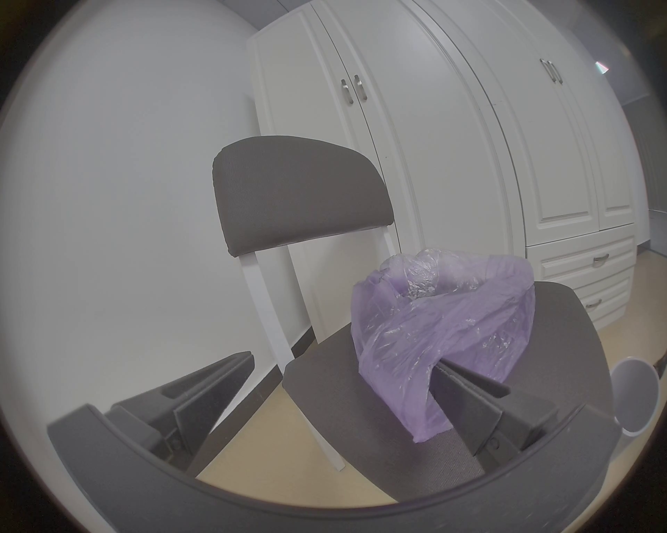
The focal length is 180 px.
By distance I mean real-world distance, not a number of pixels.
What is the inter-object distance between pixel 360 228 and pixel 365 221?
18mm

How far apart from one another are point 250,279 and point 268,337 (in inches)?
3.37

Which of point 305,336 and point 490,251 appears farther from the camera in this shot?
point 305,336

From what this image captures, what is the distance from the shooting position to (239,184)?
0.217 m

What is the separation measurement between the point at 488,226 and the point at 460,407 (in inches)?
22.09

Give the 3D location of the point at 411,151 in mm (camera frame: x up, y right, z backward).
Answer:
(334, 225, -438)

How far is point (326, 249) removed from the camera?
611 millimetres

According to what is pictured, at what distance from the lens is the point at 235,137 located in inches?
22.84

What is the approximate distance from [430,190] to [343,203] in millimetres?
298

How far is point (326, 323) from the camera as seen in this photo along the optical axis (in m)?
0.695

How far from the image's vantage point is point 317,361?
0.230m

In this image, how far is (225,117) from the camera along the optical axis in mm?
537

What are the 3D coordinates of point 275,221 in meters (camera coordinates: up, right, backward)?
(0.065, -0.081, -0.243)

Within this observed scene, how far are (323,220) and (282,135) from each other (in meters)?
0.179

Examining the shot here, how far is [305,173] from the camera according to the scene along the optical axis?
28.6cm

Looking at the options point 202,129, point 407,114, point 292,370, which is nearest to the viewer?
point 292,370

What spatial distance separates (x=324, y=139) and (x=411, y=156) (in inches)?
11.09

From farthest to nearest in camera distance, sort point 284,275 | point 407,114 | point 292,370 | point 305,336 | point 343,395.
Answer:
1. point 305,336
2. point 284,275
3. point 407,114
4. point 292,370
5. point 343,395

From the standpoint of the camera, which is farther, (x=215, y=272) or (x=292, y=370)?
(x=215, y=272)

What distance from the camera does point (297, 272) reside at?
0.679m

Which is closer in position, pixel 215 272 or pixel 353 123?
pixel 353 123

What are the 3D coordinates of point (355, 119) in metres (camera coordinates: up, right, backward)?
(0.461, 0.071, -0.462)

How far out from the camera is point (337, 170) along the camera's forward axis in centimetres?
33.5
